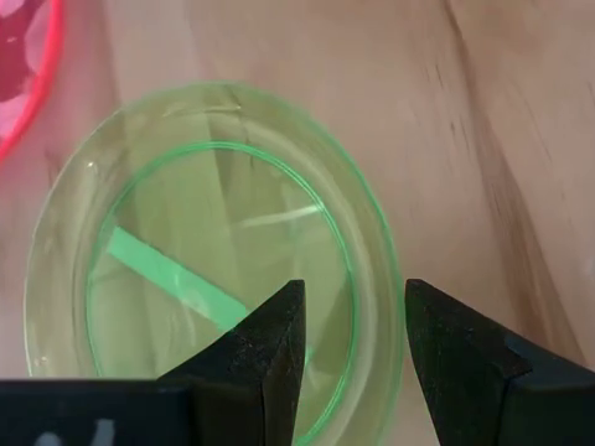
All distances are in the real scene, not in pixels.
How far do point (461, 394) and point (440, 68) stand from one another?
0.095m

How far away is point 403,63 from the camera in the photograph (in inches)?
5.00

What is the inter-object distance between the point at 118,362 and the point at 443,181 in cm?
14.6

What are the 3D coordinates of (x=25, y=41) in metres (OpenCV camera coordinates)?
(-0.137, -0.092, 0.211)

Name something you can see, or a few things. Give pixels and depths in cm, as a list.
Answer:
- green plate (213, 248): 15.3 cm

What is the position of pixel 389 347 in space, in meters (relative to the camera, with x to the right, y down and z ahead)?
(0.029, 0.038, 0.122)

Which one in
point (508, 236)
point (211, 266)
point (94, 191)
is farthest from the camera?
point (94, 191)

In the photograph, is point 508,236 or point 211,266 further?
point 211,266

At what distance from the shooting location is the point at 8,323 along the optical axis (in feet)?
0.664

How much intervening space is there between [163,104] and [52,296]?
0.335 feet

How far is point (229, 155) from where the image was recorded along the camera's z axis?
0.501ft

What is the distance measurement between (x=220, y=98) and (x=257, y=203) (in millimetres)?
45

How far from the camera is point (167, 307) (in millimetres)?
160

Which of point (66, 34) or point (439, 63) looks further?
point (66, 34)

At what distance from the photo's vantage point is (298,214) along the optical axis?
0.456 feet

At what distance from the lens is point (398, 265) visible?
12.3cm

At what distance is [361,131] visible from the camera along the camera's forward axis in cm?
13.1

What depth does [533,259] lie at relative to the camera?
10.7 centimetres
